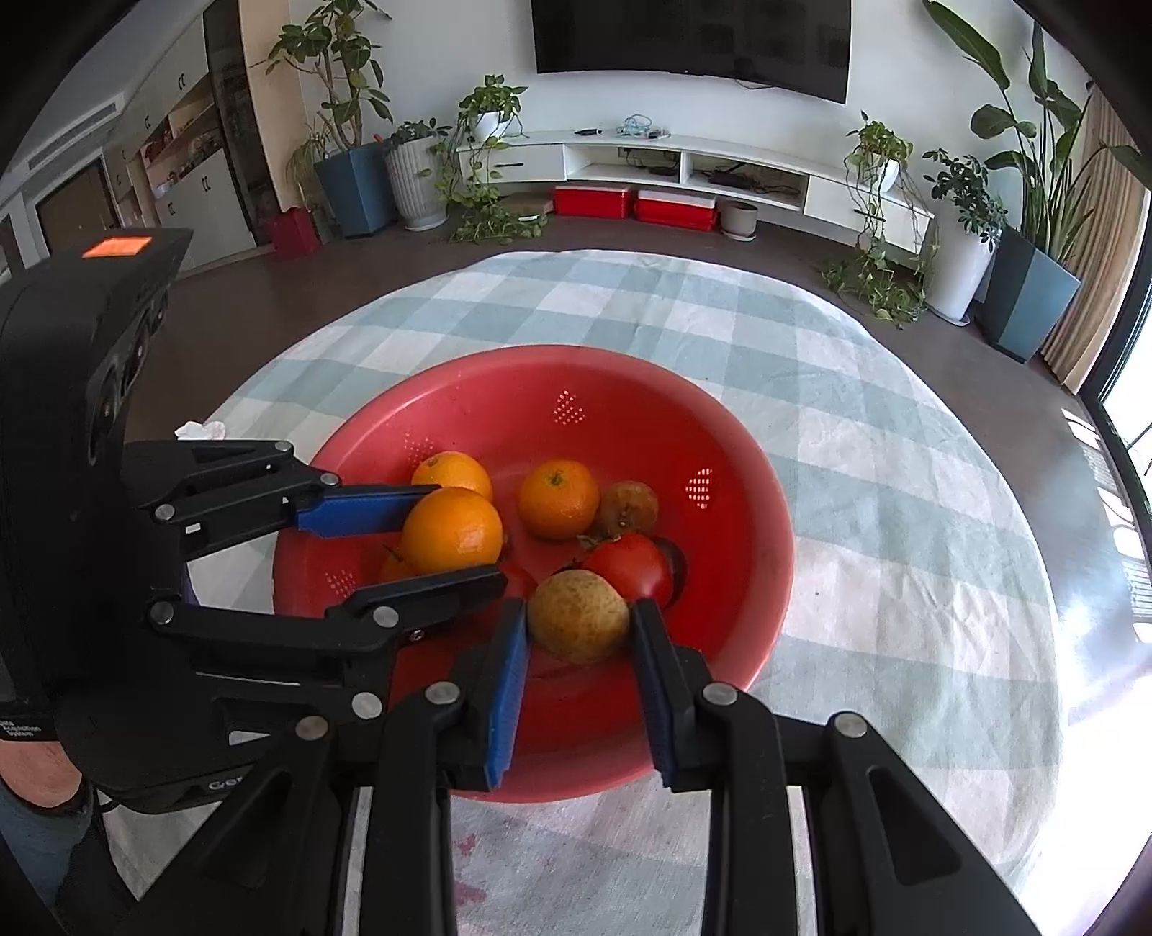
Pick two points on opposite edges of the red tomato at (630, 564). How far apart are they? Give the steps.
Real size ≈ 3.2 cm
Opposite edges: (602, 542), (671, 596)
Apparent size = sqrt((671 - 602)^2 + (596 - 542)^2) = 88 px
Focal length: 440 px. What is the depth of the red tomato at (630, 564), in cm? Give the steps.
Distance from the camera = focal length * real size / apparent size = 440 * 3.2 / 88 = 16.0 cm
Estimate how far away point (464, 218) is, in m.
1.729
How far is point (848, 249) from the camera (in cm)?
155.6
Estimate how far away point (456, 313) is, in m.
0.346
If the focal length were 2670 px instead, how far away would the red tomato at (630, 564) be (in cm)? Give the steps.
Distance from the camera = focal length * real size / apparent size = 2670 * 3.2 / 88 = 97.1 cm
